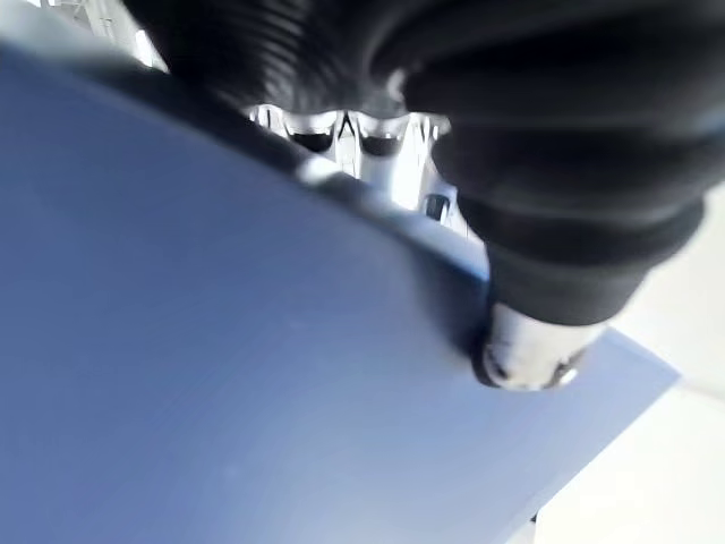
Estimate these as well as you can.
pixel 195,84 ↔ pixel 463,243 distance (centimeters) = 7.4
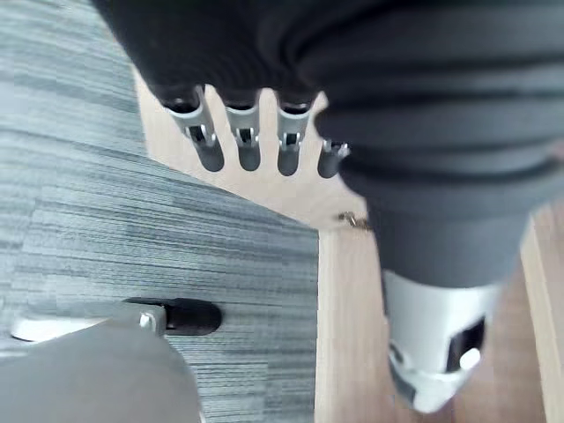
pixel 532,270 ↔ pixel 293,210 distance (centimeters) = 38.7
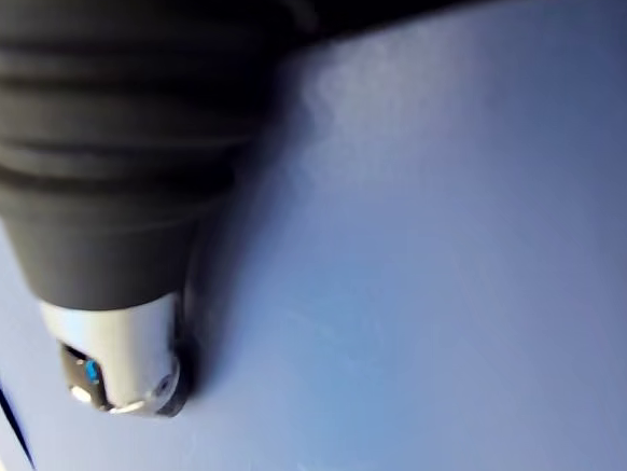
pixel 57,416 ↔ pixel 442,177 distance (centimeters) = 27.4
